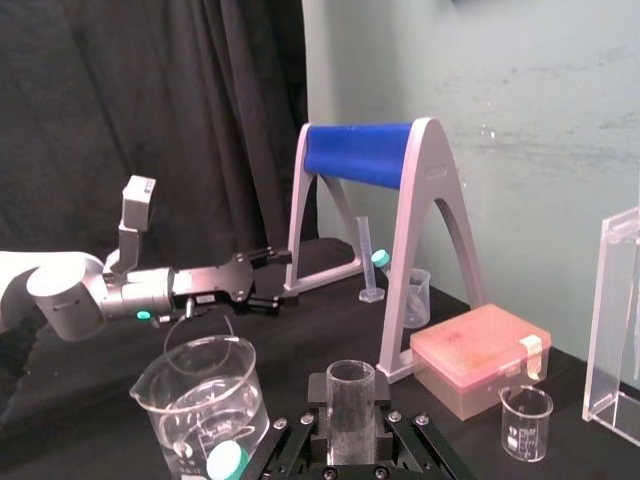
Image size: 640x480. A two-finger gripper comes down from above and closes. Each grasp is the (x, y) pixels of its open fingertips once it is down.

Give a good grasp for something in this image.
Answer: [[486, 420], [565, 437]]

